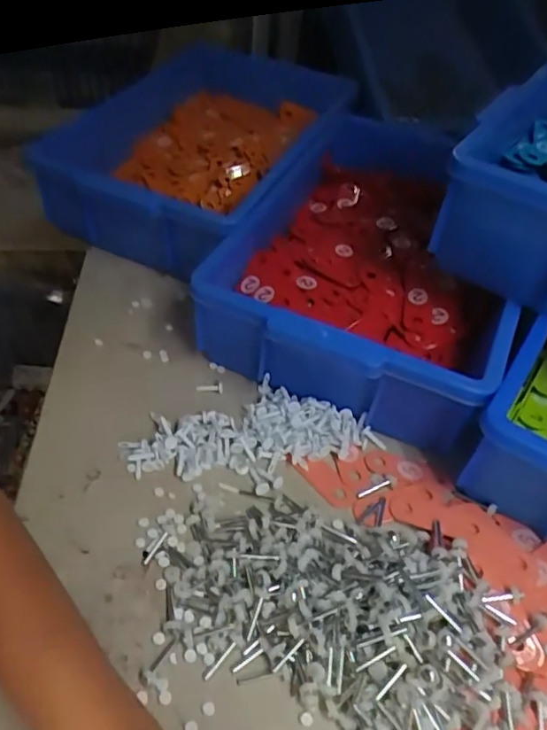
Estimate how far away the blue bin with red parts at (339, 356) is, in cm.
53.5
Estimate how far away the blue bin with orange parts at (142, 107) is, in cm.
63.1
